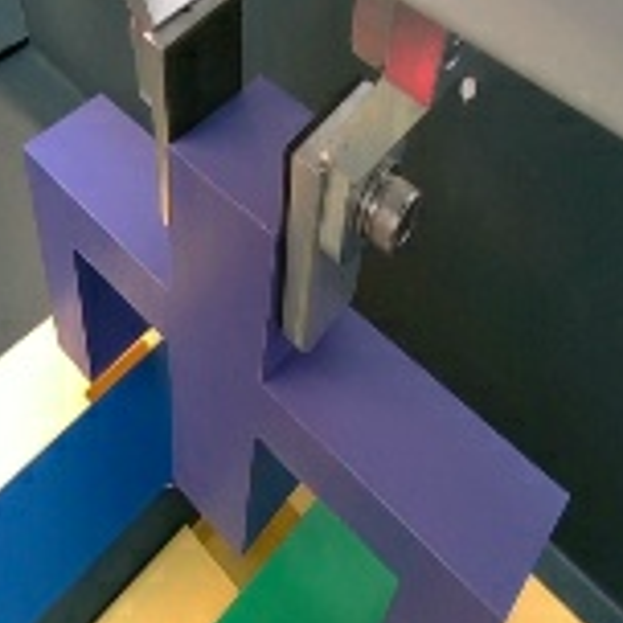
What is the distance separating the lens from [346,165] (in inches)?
4.37

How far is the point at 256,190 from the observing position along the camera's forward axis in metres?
0.131

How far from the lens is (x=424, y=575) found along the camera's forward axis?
138 mm

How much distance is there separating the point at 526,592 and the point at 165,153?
177 millimetres

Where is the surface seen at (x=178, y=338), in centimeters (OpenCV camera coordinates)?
(-3.5, 0.5, 16.6)

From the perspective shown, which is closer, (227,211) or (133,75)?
(227,211)

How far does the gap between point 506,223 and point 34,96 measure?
0.324 meters

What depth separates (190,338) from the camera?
0.161 m

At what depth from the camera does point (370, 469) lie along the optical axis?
0.463ft

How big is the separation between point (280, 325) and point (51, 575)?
0.100m

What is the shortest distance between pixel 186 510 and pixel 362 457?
4.10 inches

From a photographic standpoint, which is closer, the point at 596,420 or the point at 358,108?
the point at 358,108

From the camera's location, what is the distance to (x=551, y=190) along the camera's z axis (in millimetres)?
280

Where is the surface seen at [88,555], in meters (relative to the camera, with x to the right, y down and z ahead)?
(-0.069, 0.057, 0.188)

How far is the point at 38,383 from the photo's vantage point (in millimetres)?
250

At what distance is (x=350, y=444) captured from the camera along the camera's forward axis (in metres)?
0.143

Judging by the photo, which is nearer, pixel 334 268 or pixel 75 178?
pixel 334 268

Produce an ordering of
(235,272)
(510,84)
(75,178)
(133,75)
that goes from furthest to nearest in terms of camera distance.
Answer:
(133,75)
(510,84)
(75,178)
(235,272)

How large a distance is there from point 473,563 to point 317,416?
0.131 feet

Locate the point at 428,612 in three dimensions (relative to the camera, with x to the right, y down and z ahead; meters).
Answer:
(0.026, 0.050, 0.143)

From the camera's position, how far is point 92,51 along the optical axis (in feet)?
1.388

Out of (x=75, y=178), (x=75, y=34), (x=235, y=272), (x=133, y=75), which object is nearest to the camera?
(x=235, y=272)
